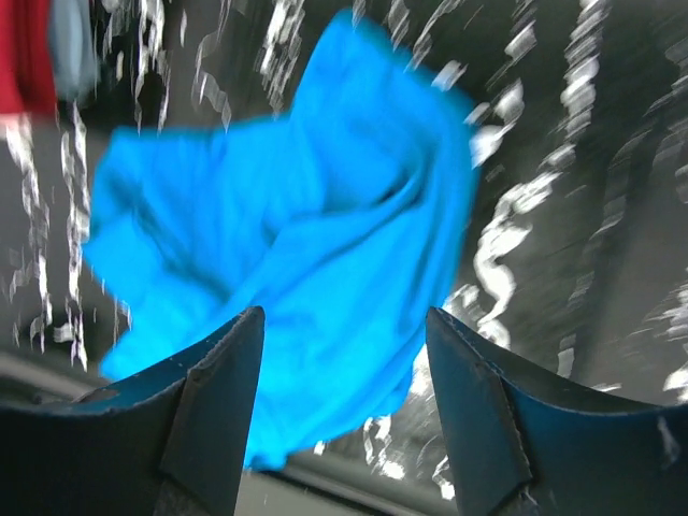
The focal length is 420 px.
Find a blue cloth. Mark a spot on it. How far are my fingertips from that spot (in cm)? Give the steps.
Where the fingertips would meet: at (343, 317), depth ~ 14.9 cm
Blue cloth: at (320, 214), depth ~ 27.6 cm
Ahead = object depth - fingertip depth = 27.6 - 14.9 = 12.7 cm
Right of the fingertips ~ -1.6 cm
Down from the fingertips ~ -5.1 cm
Distance = sqrt(ahead**2 + right**2 + down**2) = sqrt(12.7**2 + (-1.6)**2 + (-5.1)**2) = 13.8 cm
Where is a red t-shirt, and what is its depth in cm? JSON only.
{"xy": [27, 86], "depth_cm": 25.9}
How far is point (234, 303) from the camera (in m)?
0.28
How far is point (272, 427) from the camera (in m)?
0.30
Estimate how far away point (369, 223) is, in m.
0.26
